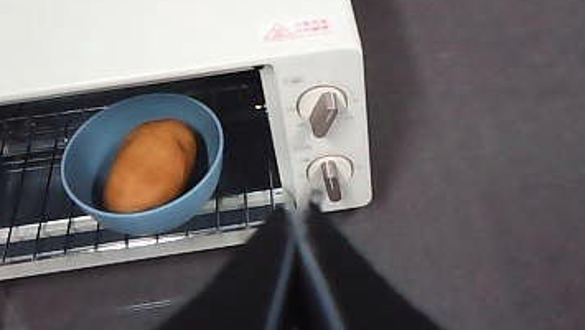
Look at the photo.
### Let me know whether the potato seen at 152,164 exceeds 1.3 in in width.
Yes

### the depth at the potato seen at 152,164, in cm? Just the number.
54.7

